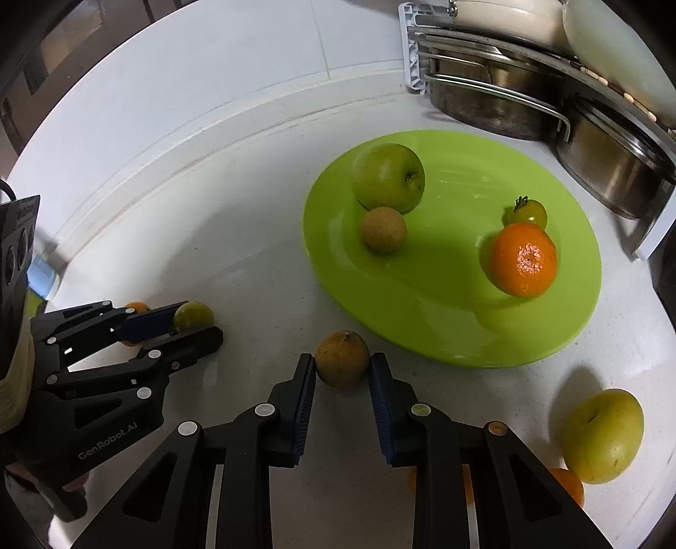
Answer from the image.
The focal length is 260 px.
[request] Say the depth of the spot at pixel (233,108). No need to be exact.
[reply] 11in
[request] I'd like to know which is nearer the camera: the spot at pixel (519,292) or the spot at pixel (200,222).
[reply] the spot at pixel (519,292)
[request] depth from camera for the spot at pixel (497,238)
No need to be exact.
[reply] 5in
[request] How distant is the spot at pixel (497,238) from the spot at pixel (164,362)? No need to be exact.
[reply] 7in
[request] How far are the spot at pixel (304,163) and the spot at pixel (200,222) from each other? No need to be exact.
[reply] 5in
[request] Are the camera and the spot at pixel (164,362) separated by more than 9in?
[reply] nope
